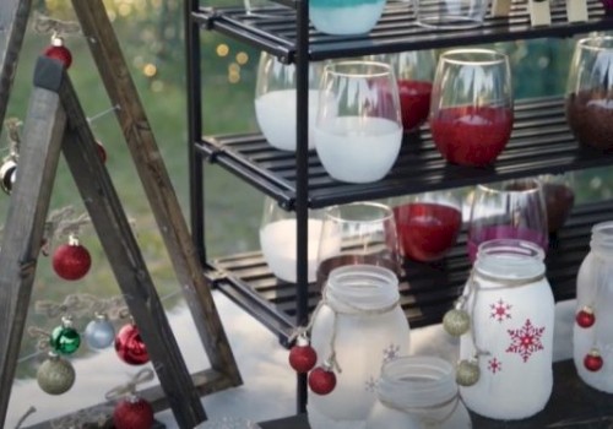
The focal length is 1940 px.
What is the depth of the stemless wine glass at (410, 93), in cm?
215.2
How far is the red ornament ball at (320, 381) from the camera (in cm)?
181.7
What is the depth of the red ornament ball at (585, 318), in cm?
195.0
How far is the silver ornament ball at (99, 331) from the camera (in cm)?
189.3
